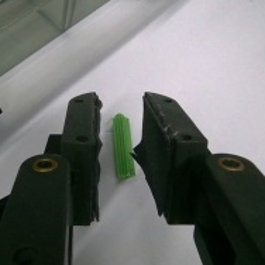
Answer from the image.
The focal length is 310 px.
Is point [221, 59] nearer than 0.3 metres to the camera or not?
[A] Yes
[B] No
A
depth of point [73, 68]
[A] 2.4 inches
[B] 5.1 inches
B
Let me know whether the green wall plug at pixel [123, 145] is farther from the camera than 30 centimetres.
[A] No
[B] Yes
A
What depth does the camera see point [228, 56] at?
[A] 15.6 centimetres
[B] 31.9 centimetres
A
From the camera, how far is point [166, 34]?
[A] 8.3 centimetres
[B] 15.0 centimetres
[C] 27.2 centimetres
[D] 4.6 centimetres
B
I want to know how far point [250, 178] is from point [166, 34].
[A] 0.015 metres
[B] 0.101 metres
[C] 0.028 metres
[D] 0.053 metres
B
